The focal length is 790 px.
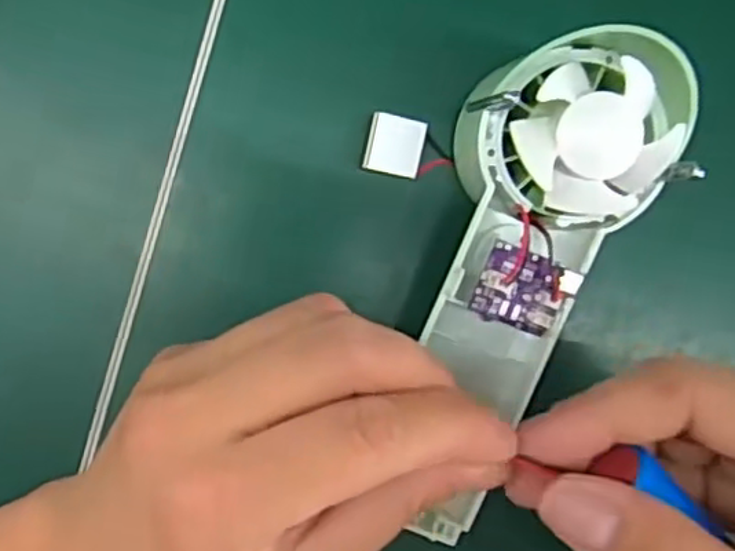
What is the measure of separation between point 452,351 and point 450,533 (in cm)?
6.3

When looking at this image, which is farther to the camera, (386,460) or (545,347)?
(545,347)

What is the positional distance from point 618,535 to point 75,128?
0.707 feet

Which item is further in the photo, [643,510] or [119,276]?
[119,276]

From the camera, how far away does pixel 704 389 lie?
206 millimetres

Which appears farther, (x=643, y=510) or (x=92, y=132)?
(x=92, y=132)

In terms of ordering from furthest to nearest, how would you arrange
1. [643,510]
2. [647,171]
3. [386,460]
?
1. [647,171]
2. [643,510]
3. [386,460]

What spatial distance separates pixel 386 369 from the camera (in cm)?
18.7

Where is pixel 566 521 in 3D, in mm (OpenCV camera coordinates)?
(46, 60, 205)

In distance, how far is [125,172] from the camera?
0.918 feet

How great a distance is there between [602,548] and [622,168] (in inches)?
4.54

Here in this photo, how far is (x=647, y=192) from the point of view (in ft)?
0.907

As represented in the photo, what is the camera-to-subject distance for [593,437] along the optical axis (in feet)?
0.697

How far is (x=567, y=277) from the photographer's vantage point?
0.912 ft

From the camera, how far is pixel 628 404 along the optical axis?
21.1cm

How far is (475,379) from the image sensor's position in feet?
0.930

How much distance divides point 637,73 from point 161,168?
0.158 m

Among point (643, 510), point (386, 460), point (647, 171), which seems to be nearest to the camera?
point (386, 460)

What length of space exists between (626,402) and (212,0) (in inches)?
7.61

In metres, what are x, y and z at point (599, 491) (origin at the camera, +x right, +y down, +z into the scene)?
(0.054, 0.052, 0.206)

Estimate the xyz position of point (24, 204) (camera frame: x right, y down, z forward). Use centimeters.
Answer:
(-12.7, -2.6, 27.4)

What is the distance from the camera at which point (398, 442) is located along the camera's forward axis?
0.182m

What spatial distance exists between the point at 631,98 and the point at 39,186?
20.0cm
